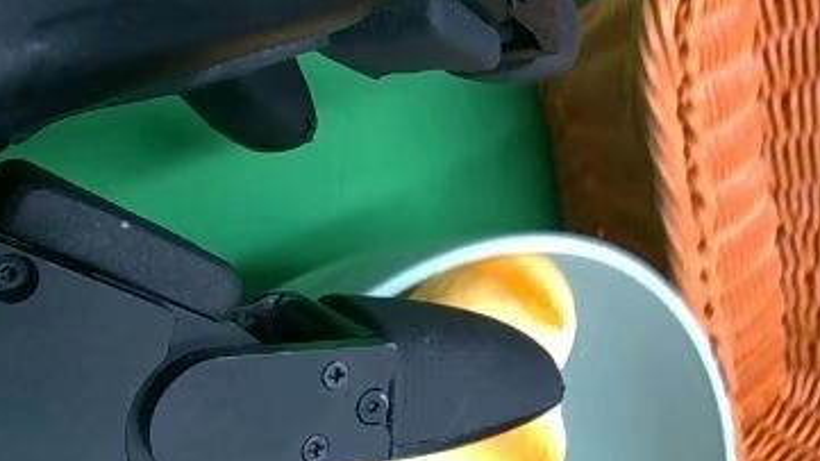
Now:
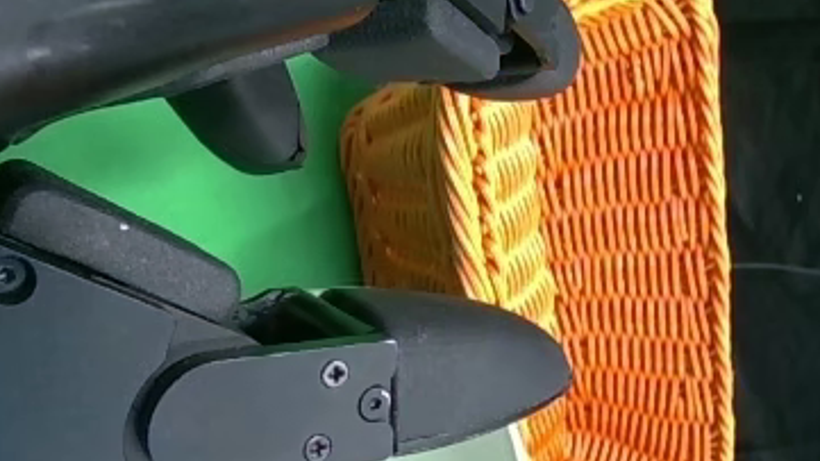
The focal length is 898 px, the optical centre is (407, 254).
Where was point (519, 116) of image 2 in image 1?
[740, 29]
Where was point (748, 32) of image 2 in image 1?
out of view
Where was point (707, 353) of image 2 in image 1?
out of view
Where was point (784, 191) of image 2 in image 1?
out of view
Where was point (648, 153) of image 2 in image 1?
out of view
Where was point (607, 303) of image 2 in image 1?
out of view
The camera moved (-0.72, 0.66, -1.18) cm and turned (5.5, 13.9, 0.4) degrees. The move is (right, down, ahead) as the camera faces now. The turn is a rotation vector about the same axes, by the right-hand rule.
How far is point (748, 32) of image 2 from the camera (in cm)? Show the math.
In image 1: out of view, so can't triangulate
Estimated depth ~ 82.3 cm
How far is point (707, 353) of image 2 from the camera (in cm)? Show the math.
In image 1: out of view, so can't triangulate
Estimated depth ~ 45.0 cm
